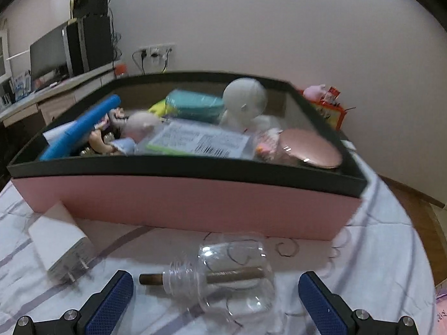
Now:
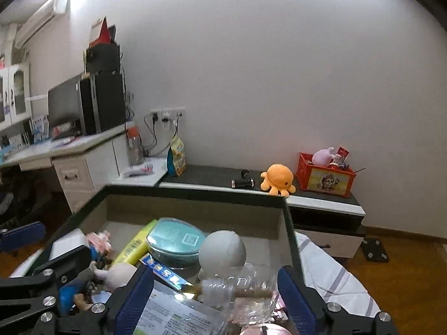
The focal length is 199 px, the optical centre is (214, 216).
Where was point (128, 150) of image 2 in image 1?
hidden
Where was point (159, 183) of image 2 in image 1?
hidden
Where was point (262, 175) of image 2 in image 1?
hidden
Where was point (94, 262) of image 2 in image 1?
[113, 112]
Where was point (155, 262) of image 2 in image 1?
[175, 115]
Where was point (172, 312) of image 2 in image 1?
[202, 133]
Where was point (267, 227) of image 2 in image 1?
[273, 108]
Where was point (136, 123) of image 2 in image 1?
[124, 61]
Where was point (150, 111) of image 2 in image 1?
[138, 48]
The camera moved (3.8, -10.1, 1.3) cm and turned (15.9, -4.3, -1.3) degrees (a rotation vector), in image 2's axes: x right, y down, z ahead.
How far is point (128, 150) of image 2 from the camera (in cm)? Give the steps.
Match in image 1: hidden, so can't triangulate
Depth by eye: about 115.9 cm
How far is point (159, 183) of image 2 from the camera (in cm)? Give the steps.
Match in image 1: hidden, so can't triangulate
Depth by eye: about 106.8 cm
